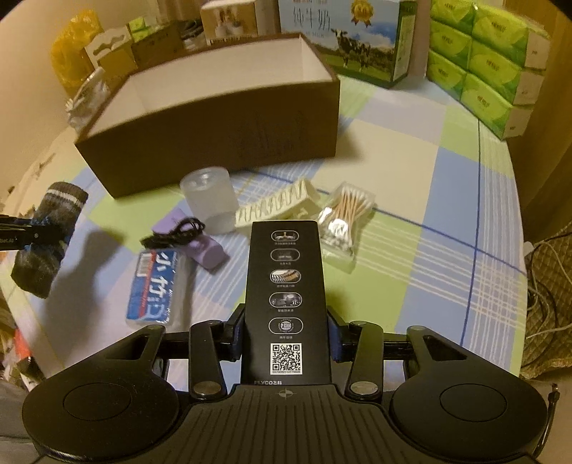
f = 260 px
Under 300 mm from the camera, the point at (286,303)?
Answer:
yes
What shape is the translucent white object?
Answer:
Roughly cylindrical.
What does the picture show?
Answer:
A black gripper is over a light table with a dark packet between its jaws and various small items and boxes around it.
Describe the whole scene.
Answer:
A black two-jawed gripper reaches over a pale table, with a dark item carrying a square code between its jaws. Behind it are a blue and white package, a translucent white cylinder, a purple item and a clear packet. A large dark box with a white top sits farther back, and green packages are stacked at the upper right.
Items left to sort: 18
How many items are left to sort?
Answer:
18 items
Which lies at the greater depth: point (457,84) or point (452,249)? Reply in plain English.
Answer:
Point (457,84) sits farther back.
